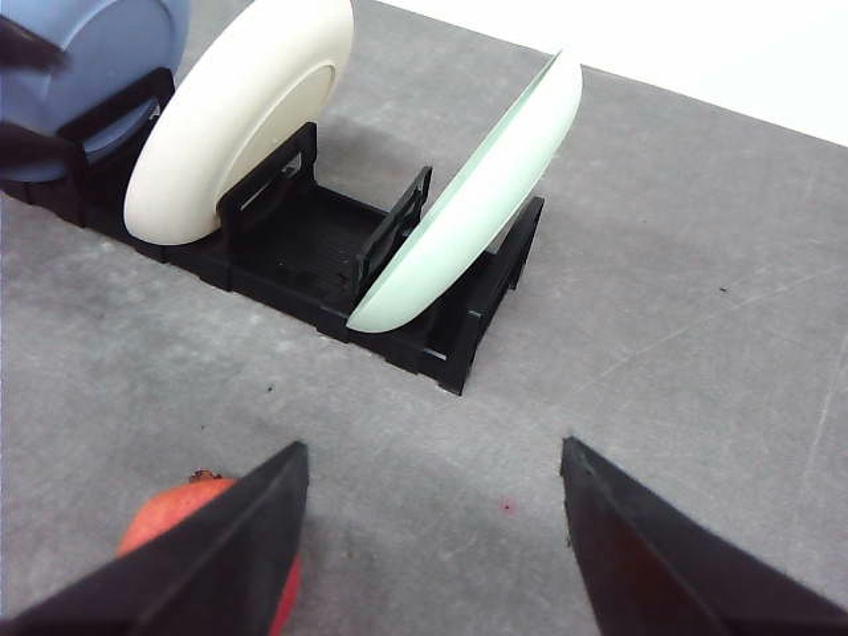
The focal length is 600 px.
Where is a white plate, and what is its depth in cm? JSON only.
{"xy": [484, 195], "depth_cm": 26.4}
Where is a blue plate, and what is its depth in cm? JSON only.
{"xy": [113, 40], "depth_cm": 38.1}
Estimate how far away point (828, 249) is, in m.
0.520
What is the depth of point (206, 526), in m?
0.088
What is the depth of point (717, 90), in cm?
65.5
